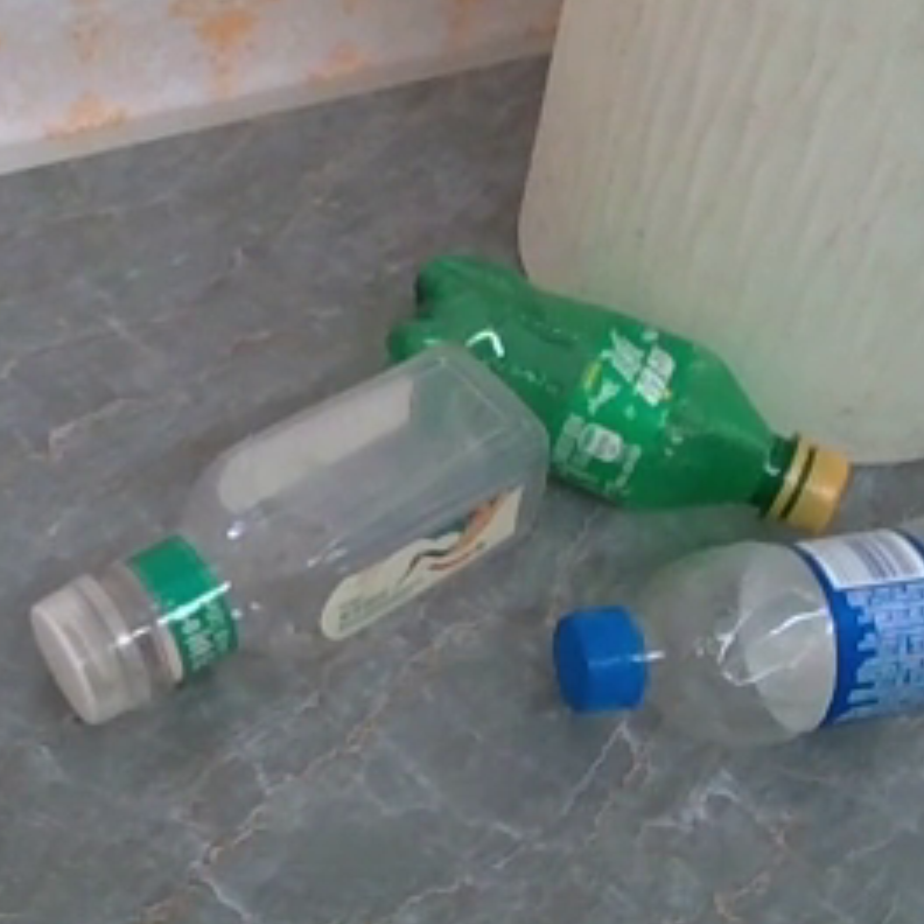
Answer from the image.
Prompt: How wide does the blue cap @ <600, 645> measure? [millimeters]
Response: 27 mm

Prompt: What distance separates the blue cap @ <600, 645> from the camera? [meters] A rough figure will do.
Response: 0.40 m

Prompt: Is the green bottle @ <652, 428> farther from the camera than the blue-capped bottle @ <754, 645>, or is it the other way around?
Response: The green bottle

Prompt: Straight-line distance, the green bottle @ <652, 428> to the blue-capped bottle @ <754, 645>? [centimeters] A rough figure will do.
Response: 9 cm

